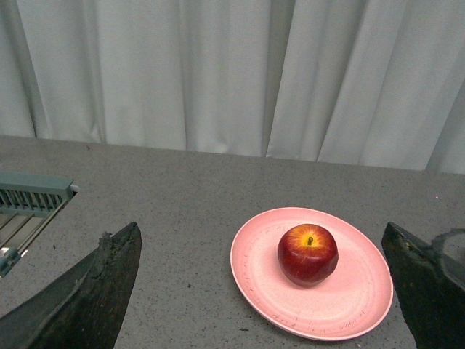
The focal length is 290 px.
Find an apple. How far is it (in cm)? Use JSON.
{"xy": [306, 253], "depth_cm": 37.1}
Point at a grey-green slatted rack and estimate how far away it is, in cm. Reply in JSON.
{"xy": [33, 200], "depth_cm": 61.0}
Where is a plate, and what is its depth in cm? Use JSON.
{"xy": [349, 291], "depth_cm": 40.1}
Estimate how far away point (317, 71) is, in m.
0.61
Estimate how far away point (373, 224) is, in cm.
53.5
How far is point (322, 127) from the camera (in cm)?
67.7
